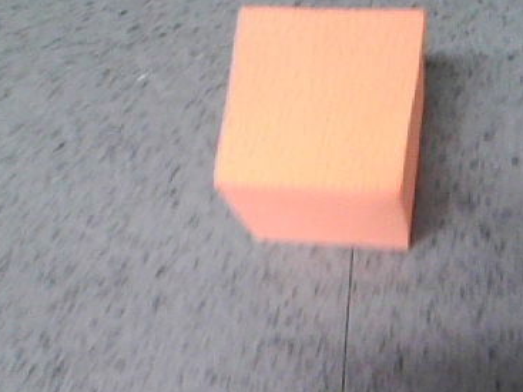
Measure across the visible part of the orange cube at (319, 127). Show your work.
True size ~ 8.1 cm
Opposite edges: (311, 241), (328, 9)
Size in the image = sqrt((328 - 311)**2 + (241 - 9)**2) = 233 px
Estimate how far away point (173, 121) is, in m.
0.295
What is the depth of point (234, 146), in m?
0.222
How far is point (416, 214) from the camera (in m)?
0.270
